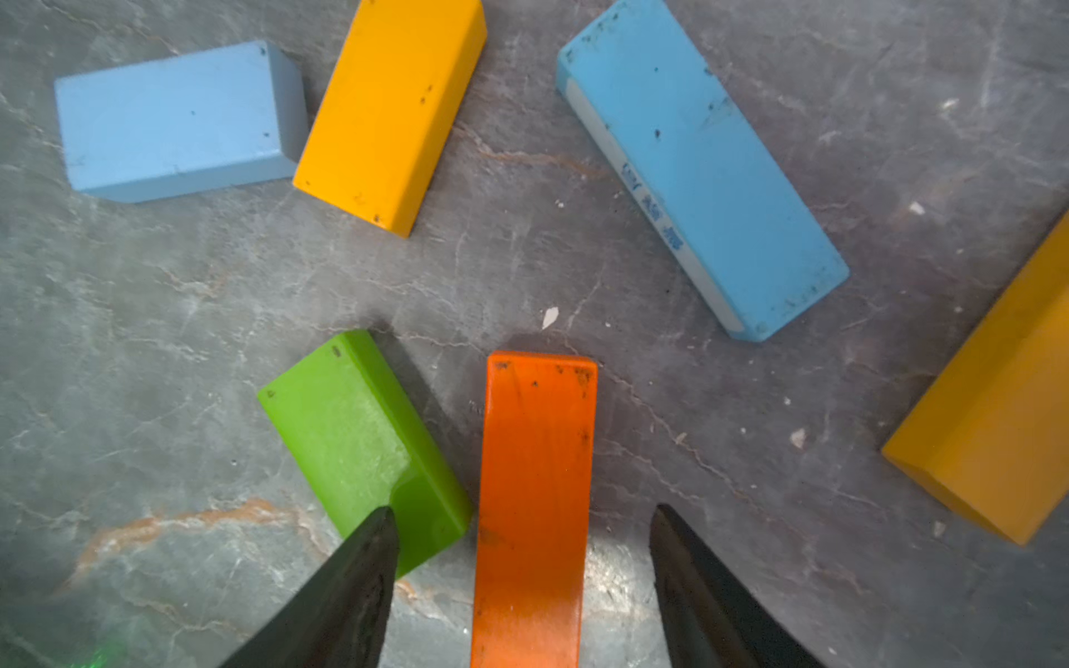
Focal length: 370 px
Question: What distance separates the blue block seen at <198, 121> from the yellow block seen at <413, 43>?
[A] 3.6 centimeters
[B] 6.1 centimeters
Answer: B

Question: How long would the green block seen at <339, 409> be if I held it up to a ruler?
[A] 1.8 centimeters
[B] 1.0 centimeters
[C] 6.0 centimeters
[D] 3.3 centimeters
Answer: C

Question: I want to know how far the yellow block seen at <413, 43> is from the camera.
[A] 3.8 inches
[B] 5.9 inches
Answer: A

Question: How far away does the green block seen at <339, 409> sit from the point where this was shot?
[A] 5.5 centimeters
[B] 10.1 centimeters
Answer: B

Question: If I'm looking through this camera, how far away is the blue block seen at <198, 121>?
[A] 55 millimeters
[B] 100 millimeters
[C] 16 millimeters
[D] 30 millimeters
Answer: B

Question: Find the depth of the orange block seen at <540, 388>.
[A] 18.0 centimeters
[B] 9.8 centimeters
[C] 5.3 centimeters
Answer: B

